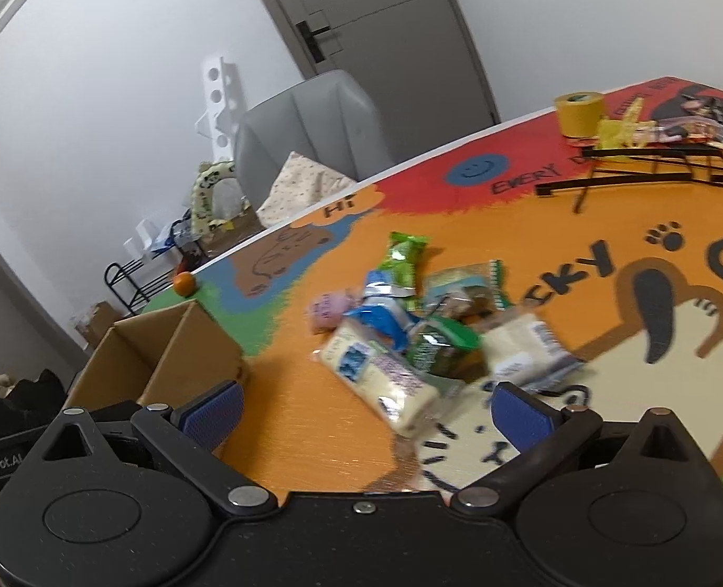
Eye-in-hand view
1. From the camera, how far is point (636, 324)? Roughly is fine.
The camera sees point (636, 324) at a depth of 0.24 meters.
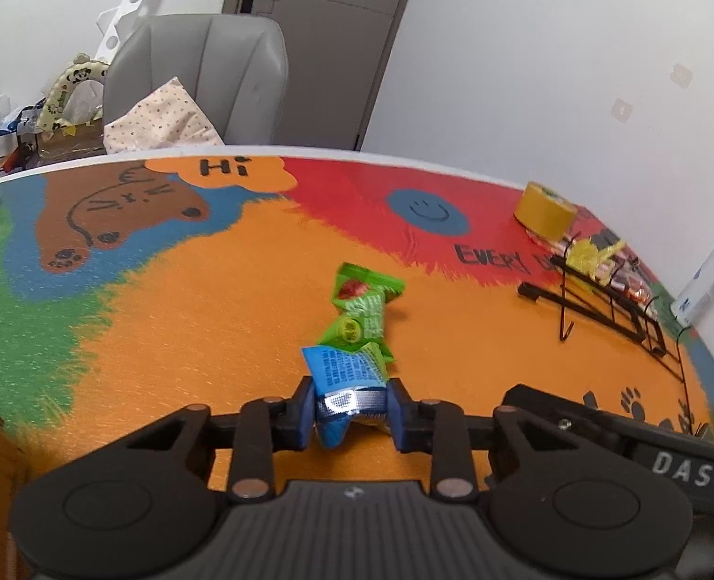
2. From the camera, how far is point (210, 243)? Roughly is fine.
The camera sees point (210, 243) at a depth of 0.24 meters.
